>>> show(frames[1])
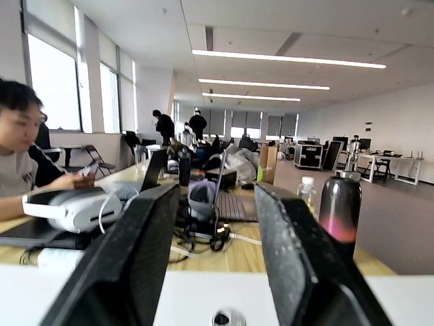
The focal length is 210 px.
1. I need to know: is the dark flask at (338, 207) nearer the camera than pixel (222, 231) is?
Yep
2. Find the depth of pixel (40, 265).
44.6 cm
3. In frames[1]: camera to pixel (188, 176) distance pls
126.3 cm
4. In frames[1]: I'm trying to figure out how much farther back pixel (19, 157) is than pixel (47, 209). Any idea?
32.5 cm
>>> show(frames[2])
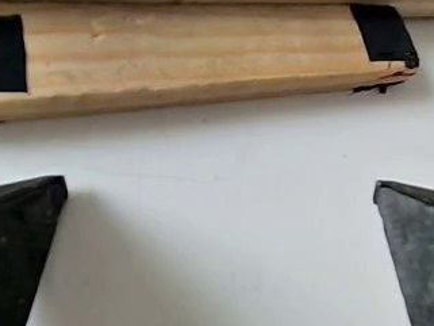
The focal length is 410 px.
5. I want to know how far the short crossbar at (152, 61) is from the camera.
10.2 cm
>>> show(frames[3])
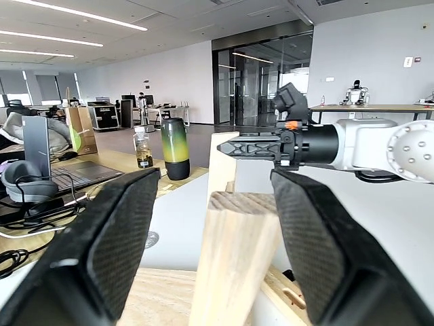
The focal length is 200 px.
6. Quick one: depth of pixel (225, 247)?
11.2 cm
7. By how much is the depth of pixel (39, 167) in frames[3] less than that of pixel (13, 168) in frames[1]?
16.8 cm
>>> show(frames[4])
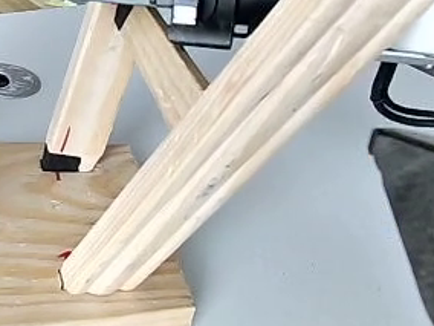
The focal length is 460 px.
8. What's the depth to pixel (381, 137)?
9.6 cm
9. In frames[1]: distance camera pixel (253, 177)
149.9 cm
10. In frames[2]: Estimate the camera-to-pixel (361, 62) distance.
12.5 cm
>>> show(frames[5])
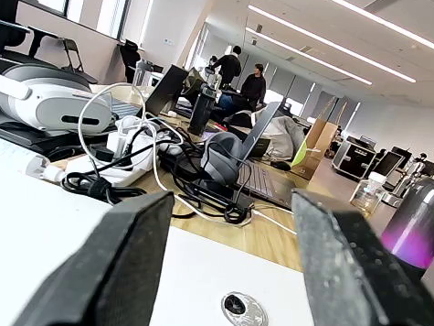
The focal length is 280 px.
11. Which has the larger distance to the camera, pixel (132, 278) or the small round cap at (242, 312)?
The small round cap at (242, 312)
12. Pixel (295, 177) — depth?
113.8 cm
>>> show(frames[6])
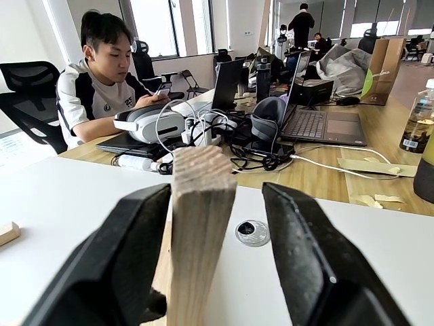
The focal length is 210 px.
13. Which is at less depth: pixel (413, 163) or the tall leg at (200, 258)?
The tall leg at (200, 258)
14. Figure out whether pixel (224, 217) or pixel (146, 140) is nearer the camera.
Pixel (224, 217)
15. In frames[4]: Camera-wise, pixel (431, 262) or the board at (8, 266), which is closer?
Pixel (431, 262)
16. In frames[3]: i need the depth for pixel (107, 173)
89.9 cm
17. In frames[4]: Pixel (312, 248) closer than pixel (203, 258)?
Nope
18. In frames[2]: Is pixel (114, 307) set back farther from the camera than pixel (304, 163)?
Nope
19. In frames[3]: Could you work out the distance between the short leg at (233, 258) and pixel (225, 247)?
0.8 cm
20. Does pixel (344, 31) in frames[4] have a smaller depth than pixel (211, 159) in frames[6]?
Nope
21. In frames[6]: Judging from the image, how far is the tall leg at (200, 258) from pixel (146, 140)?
59.0 cm
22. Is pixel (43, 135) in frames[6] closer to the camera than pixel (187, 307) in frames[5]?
Nope
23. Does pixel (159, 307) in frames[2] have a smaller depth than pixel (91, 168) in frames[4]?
Yep
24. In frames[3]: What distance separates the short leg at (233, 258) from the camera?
11.4 cm
